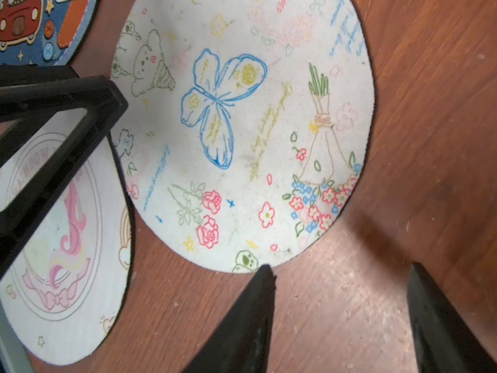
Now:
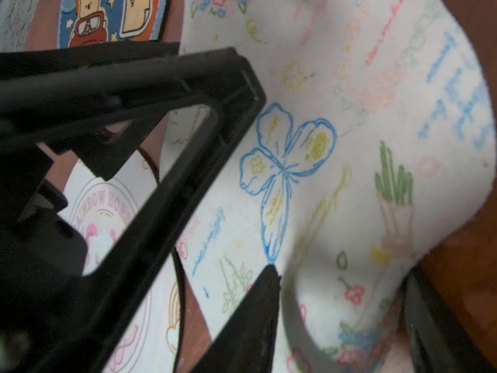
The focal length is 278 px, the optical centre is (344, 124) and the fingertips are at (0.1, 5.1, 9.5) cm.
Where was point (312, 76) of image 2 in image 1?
[231, 23]
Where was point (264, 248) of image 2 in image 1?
[212, 162]
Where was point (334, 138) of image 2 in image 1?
[264, 67]
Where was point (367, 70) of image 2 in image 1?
[280, 16]
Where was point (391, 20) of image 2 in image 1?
out of view
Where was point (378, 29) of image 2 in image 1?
out of view
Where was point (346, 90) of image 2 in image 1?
[263, 30]
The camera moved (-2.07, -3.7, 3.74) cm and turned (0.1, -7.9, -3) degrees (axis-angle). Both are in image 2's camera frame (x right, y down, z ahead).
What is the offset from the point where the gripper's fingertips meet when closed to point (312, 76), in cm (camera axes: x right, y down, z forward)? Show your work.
In image 1: (231, 23)
Lens distortion: small, but non-square pixels can throw off triangulation
Depth by eye ≈ 10.7 cm
Right of the camera ≈ -1.3 cm
Down from the camera ≈ -1.7 cm
Offset = (right, down, depth) − fingertips = (-1.3, -1.7, 10.7) − (0.1, 5.1, 9.5) = (-1.4, -6.8, 1.2) cm
Between the fingers? no
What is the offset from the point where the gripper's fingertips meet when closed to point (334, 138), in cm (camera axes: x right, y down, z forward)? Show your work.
In image 1: (264, 67)
Lens distortion: small, but non-square pixels can throw off triangulation
Depth by eye ≈ 10.0 cm
Right of the camera = (x − centre x) × depth / focal length = (334 − 344) × 10.0 / 278 = -0.4 cm
Down from the camera = (y − centre y) × depth / focal length = (138 − 124) × 10.0 / 278 = 0.5 cm
Offset = (right, down, depth) − fingertips = (-0.4, 0.5, 10.0) − (0.1, 5.1, 9.5) = (-0.5, -4.6, 0.5) cm
Between the fingers? no
